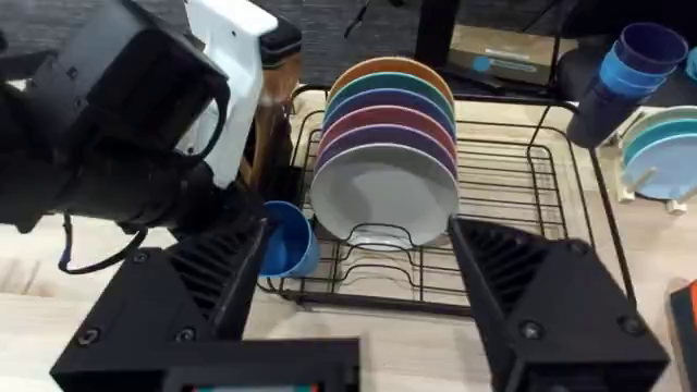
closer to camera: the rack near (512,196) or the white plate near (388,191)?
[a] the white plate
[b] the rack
[a]
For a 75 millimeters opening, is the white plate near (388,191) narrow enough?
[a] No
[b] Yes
[a]
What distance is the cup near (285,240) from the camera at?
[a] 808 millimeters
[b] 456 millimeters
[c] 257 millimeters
[b]
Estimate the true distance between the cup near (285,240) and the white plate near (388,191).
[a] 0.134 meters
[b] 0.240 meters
[a]
